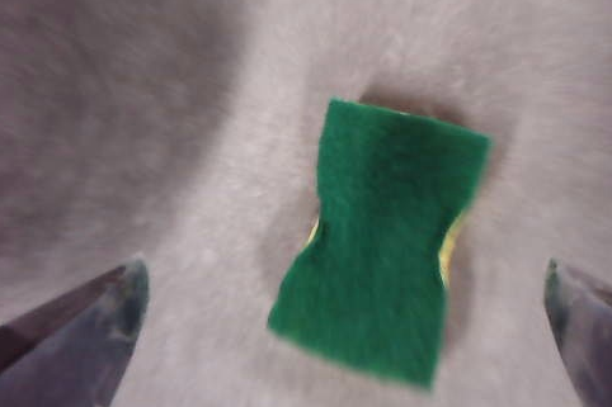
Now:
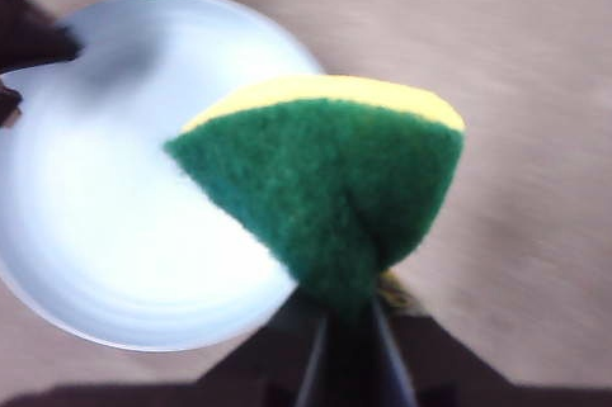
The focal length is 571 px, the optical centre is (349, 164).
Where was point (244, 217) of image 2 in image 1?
moved
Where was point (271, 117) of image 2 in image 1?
moved
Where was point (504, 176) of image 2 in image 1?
[342, 28]
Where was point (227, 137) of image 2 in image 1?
moved
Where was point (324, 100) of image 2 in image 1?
moved
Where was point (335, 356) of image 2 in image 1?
on the gripper
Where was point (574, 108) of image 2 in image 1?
out of view
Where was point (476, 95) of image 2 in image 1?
out of view
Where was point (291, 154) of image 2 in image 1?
moved
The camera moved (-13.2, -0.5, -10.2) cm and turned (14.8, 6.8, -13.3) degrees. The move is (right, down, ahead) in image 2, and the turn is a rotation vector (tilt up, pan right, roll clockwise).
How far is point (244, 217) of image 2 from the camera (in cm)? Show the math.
In image 1: it moved, so can't triangulate
Estimated depth ≈ 10.4 cm
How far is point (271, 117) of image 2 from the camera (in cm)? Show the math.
In image 1: it moved, so can't triangulate
Estimated depth ≈ 10.2 cm
